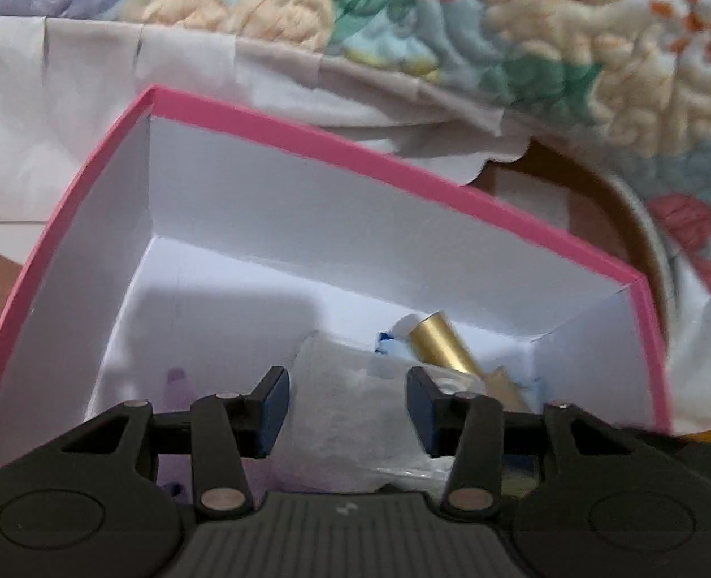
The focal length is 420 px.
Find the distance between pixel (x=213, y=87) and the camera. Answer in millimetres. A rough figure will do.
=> 185
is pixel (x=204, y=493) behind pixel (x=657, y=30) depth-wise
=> nope
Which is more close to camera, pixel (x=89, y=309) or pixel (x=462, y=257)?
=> pixel (x=89, y=309)
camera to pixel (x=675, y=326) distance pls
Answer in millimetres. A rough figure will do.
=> 226
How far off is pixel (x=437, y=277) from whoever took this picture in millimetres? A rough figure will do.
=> 235
